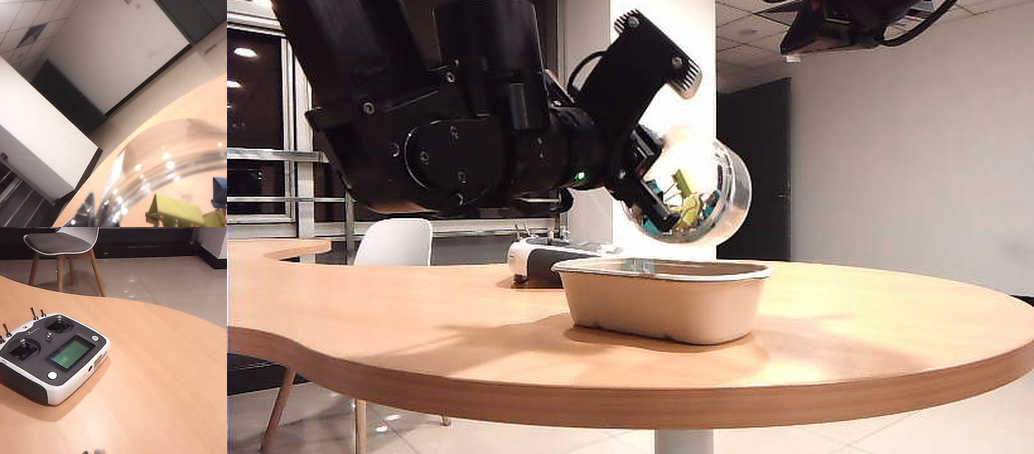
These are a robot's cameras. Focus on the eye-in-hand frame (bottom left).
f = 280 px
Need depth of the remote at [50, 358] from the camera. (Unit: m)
Around 0.46 m.
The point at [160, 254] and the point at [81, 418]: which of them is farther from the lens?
The point at [160, 254].
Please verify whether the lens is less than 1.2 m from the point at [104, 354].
Yes.
